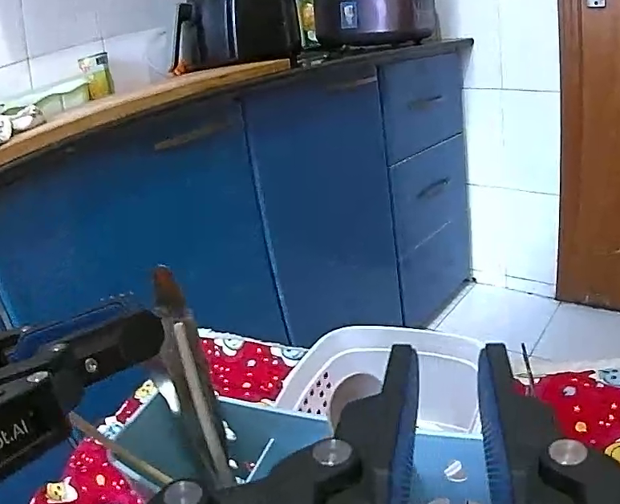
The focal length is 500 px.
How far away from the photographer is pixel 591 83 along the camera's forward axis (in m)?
1.028

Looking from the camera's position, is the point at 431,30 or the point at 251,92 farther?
the point at 431,30

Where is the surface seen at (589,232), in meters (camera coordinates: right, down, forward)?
(0.763, -0.052, 1.194)

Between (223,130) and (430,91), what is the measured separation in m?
0.639

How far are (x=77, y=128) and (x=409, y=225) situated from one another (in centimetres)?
86.9

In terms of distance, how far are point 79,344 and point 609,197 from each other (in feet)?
4.269

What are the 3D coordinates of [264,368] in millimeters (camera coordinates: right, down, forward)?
(-47, 111, 467)

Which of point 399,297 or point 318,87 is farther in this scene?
point 399,297

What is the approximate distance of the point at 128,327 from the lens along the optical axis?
0.180 meters

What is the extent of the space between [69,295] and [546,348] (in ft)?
3.770

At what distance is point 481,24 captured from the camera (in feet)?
3.909

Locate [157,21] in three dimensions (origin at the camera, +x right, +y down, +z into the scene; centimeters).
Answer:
(-42.1, -56.5, 112.0)

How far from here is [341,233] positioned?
1031mm

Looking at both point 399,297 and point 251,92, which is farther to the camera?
point 399,297

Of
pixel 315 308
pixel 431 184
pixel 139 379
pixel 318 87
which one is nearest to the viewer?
pixel 139 379

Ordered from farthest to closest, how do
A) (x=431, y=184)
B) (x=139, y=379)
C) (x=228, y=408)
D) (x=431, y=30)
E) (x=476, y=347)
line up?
(x=431, y=184), (x=431, y=30), (x=139, y=379), (x=476, y=347), (x=228, y=408)

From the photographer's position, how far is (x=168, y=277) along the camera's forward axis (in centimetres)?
22.8

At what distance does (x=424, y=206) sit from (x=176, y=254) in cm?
73.6

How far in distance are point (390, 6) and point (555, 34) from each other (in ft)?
1.440

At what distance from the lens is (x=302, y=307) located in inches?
38.69

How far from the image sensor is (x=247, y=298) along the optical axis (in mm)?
871

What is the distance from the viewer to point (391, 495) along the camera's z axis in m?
0.073

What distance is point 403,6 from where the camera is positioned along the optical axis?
3.499ft
